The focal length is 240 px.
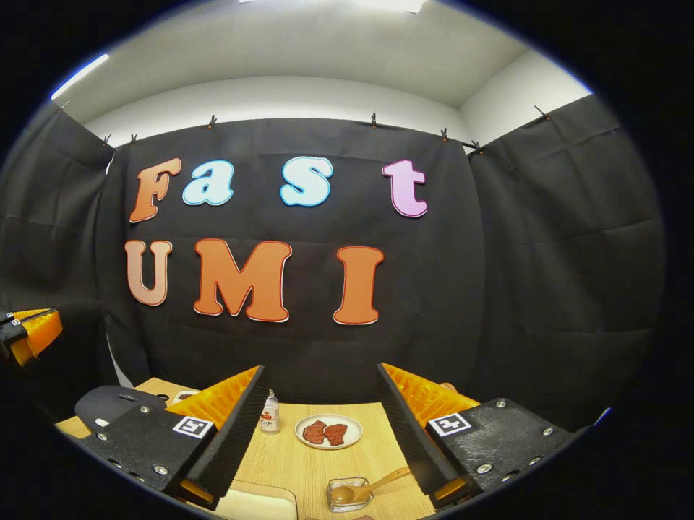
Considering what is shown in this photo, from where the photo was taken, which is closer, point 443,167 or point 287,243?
point 287,243

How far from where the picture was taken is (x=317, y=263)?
2.559ft

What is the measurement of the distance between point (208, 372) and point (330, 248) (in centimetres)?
73.1

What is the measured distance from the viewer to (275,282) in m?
0.750

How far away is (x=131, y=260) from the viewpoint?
25.54 inches

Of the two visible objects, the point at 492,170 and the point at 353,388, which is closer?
the point at 353,388

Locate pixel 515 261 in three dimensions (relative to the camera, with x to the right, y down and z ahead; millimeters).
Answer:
(708, 4, 785)

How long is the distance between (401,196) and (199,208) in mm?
784

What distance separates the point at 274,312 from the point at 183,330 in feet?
1.257

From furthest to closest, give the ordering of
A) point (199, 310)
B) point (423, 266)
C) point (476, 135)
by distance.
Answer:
point (476, 135), point (423, 266), point (199, 310)

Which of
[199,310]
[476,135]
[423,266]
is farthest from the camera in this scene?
[476,135]

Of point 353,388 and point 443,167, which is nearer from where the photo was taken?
point 353,388

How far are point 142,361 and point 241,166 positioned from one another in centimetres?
107.0

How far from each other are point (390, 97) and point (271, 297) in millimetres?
1744

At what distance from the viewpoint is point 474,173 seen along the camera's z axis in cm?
104.1

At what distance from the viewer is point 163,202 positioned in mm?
695

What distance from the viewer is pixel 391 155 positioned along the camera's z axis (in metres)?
0.896

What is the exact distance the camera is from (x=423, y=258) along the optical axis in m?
0.855

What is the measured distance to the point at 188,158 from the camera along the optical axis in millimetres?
722

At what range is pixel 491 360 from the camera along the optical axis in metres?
0.753

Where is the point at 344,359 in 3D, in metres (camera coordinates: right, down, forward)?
(-0.001, 0.402, 0.765)

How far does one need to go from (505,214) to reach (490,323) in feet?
1.801

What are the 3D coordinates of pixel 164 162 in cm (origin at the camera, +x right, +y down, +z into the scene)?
(-77.6, -50.2, 69.2)
